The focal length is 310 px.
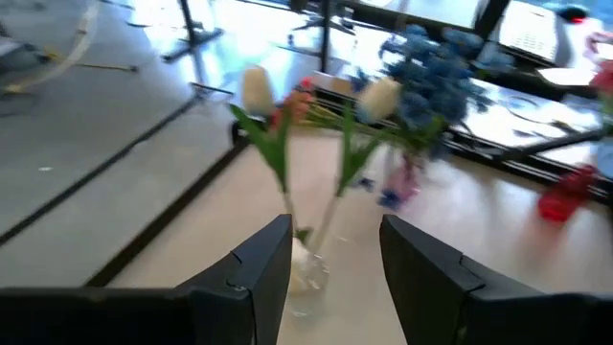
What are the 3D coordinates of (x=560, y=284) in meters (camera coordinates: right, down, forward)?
(0.403, 0.174, 0.492)

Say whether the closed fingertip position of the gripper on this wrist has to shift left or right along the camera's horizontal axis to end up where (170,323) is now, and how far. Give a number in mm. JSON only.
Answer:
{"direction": "left", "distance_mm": 26}

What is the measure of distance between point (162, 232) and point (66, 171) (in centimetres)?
170.2

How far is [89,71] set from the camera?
8.112 feet

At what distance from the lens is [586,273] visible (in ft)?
1.665

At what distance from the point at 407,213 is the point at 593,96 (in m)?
0.621

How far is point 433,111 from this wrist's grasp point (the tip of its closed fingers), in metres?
0.297

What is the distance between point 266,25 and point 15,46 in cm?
207.7

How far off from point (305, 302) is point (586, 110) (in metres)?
0.852

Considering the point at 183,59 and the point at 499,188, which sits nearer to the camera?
the point at 499,188

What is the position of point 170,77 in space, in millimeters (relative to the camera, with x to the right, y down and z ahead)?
(-1099, -775, 2430)

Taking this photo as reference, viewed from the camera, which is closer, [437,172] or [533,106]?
[437,172]

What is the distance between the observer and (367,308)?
457 mm

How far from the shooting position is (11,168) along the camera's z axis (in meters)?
1.779

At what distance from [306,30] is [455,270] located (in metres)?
3.158

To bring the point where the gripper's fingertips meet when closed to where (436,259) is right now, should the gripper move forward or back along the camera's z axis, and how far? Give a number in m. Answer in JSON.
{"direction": "back", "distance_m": 0.038}

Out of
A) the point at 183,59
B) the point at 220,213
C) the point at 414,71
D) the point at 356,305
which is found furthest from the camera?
the point at 183,59

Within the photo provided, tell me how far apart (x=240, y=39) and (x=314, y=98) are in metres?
2.434

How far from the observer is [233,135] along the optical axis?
0.700m

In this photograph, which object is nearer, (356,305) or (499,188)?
(356,305)

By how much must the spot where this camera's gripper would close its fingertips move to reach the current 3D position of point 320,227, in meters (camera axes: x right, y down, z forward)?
(0.009, 0.073, 0.441)

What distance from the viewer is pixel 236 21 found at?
122.72 inches

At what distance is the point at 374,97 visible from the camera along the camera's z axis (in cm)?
30.2

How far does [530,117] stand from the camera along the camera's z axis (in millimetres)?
767

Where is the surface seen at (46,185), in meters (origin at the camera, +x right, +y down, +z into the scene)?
(-1.463, 0.055, 1.705)

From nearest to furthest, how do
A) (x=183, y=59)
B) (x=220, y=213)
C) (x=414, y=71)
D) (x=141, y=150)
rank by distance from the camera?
(x=414, y=71) → (x=220, y=213) → (x=141, y=150) → (x=183, y=59)

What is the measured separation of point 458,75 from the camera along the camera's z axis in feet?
1.169
